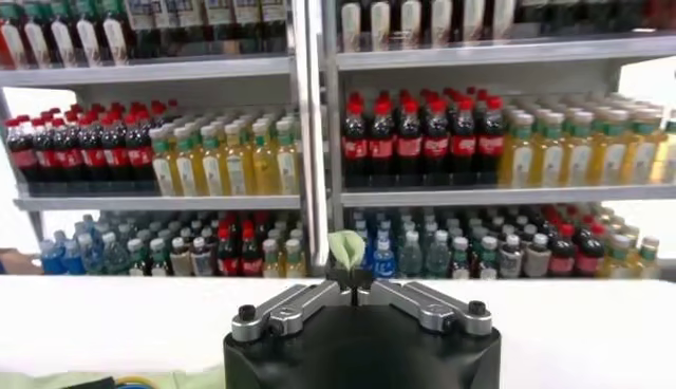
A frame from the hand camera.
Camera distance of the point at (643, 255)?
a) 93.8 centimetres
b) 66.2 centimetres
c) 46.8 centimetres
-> a)
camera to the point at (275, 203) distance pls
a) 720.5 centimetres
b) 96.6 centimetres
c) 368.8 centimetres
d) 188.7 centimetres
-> b)
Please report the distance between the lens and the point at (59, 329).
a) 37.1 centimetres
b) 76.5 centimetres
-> a)
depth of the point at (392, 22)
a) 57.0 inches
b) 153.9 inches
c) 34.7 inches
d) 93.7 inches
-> c)
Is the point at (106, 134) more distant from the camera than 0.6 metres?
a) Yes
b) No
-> a)
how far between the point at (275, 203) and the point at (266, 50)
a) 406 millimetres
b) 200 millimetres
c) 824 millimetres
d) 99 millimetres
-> a)
